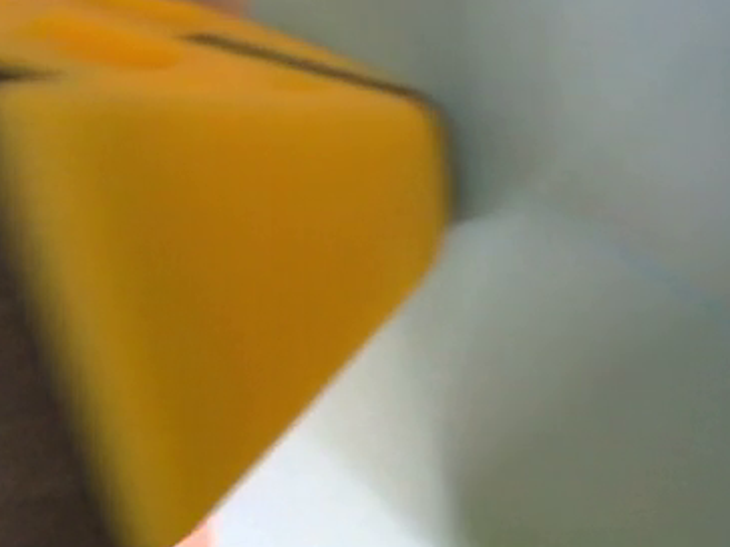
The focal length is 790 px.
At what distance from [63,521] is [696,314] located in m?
0.052

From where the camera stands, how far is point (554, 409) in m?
0.079

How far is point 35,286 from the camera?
4.6cm

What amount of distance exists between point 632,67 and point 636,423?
0.107ft

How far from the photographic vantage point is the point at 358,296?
66 mm

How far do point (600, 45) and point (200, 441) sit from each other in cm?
4.3

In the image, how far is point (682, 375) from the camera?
0.223 feet

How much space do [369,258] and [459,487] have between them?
0.129 ft

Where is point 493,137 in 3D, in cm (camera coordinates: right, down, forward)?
(1.2, -1.2, 7.2)

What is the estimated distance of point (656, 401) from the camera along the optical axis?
71mm

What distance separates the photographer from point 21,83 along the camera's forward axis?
43 millimetres

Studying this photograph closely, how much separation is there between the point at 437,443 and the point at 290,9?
0.166ft

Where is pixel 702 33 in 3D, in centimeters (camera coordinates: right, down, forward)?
(2.5, -1.7, 5.7)

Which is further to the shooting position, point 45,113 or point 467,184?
point 467,184

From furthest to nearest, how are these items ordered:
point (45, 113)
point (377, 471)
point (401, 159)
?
point (377, 471) → point (401, 159) → point (45, 113)

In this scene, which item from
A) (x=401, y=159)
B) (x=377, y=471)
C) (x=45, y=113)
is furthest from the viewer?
(x=377, y=471)

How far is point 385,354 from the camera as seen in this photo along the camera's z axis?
9.2cm

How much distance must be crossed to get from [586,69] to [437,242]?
0.020 meters

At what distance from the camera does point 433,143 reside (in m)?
0.070

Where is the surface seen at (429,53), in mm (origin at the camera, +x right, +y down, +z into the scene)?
(6, -20, 73)

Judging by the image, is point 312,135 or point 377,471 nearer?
point 312,135

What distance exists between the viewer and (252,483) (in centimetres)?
12.2
